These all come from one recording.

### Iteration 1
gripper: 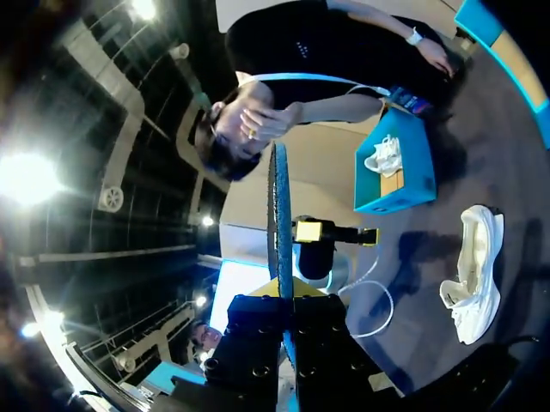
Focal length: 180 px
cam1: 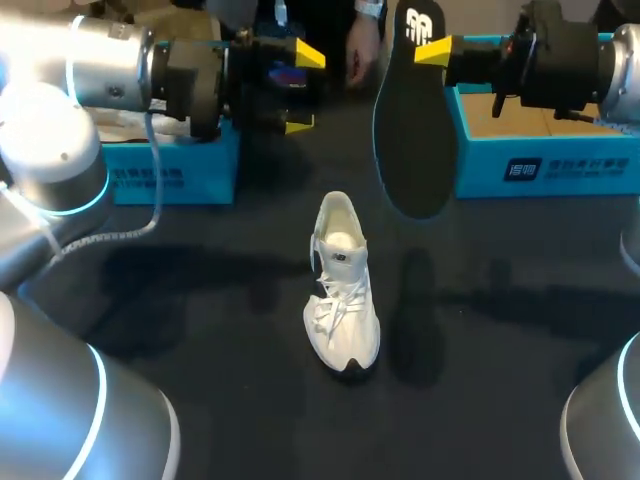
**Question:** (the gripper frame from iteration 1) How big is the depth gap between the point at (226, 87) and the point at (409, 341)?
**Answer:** 3.72 m


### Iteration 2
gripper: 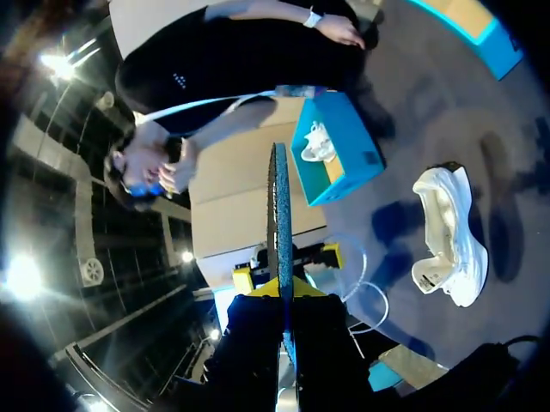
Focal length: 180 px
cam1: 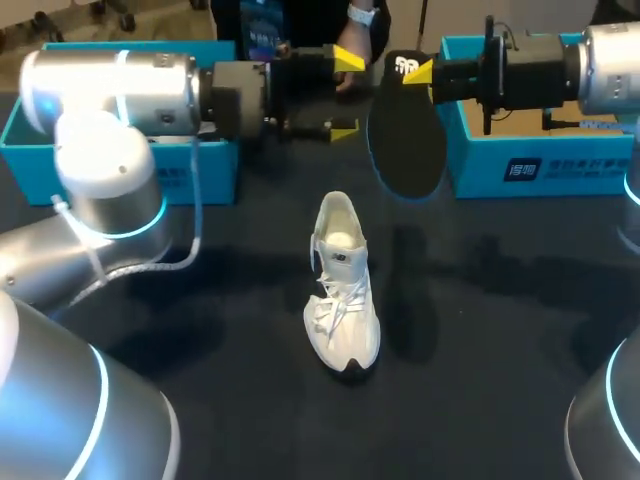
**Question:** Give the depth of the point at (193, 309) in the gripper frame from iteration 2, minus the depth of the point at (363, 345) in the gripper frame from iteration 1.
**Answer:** 4.44 m

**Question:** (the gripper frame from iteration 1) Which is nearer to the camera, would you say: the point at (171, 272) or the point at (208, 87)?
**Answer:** the point at (208, 87)

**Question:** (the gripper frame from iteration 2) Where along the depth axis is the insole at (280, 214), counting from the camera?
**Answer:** 0.09 m

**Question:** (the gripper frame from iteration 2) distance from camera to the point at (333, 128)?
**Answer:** 0.45 m

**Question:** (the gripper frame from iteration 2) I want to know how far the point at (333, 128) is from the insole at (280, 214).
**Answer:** 0.44 m

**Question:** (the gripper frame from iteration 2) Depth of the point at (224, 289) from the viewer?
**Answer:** 1.83 m

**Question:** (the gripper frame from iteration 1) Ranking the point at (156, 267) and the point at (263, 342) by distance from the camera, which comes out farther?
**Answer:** the point at (156, 267)

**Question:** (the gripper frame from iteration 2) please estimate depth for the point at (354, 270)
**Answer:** 0.78 m

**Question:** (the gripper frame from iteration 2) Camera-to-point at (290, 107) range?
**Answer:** 2.12 m

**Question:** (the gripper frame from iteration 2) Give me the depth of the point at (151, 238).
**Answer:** 4.01 m

